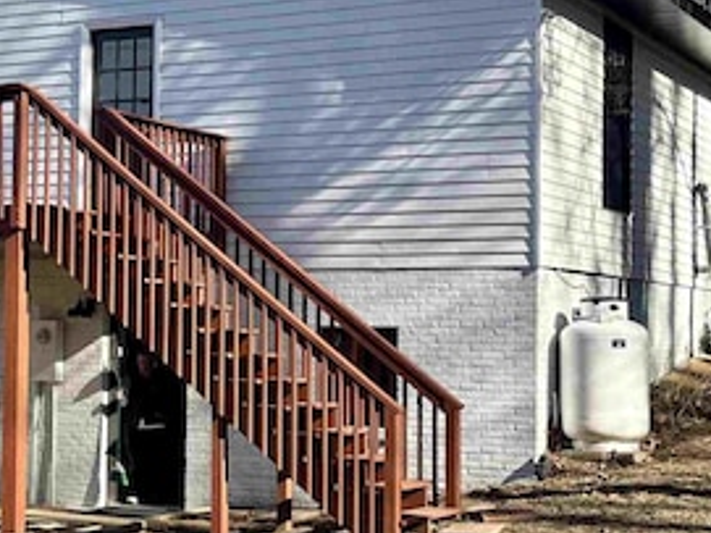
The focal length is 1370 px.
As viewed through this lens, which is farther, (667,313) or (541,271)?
(667,313)

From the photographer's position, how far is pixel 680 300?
53.5 feet

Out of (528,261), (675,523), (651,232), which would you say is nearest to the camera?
(675,523)

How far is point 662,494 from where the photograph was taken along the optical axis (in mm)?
10357

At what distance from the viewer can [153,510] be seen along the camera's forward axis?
13.0 m

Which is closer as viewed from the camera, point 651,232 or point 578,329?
point 578,329

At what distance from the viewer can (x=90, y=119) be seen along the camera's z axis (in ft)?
44.4

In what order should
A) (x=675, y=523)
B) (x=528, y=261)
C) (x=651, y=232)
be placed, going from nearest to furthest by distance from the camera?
1. (x=675, y=523)
2. (x=528, y=261)
3. (x=651, y=232)

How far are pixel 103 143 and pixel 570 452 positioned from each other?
4895 millimetres

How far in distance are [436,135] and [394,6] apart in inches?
48.2

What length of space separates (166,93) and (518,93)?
3.49m

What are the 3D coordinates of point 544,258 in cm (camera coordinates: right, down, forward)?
(160, -7, 1175)

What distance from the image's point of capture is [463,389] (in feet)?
38.8

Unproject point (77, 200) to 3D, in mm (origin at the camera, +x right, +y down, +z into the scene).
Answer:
(-2362, -556, 11526)

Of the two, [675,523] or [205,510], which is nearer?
[675,523]

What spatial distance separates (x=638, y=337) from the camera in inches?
474

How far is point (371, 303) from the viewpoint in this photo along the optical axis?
1220cm

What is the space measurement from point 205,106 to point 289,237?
1.55 m

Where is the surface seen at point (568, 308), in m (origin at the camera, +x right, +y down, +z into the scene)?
(1.90, 0.38, 12.38)

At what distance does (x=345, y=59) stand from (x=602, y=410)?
3.85m

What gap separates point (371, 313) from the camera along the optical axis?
12203mm

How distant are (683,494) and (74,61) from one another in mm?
7251

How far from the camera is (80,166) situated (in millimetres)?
11298
